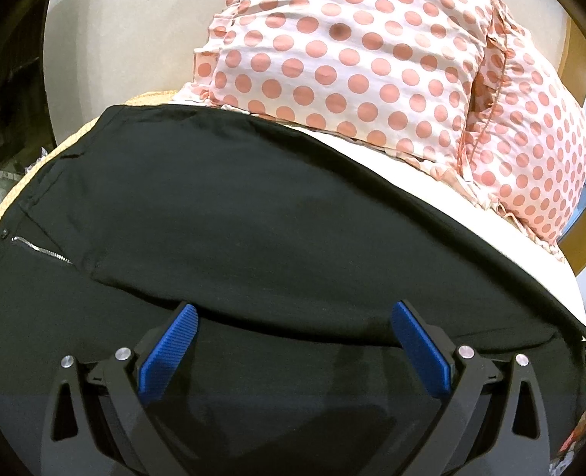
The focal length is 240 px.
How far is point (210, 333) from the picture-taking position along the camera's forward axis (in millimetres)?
109

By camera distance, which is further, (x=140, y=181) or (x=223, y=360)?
(x=140, y=181)

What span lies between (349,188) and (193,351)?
0.545ft

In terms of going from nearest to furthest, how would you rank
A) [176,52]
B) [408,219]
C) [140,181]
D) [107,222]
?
[107,222], [140,181], [408,219], [176,52]

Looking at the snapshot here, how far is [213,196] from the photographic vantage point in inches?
5.96

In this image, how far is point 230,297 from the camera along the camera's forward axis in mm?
111

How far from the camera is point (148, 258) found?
0.373 feet

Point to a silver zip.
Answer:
(41, 250)

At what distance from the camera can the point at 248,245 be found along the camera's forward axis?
128mm

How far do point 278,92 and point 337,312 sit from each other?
29.2cm

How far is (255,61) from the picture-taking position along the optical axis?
0.828ft

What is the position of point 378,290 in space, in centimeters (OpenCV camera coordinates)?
(5.1, 3.1, 13.2)

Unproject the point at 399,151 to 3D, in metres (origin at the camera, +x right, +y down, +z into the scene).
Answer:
(0.157, -0.127, 0.304)

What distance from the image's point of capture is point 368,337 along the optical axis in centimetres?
11.8

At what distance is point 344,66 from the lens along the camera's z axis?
0.24 meters

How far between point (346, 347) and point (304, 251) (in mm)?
61

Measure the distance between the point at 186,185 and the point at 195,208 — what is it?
0.097ft

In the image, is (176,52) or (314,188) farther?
(176,52)
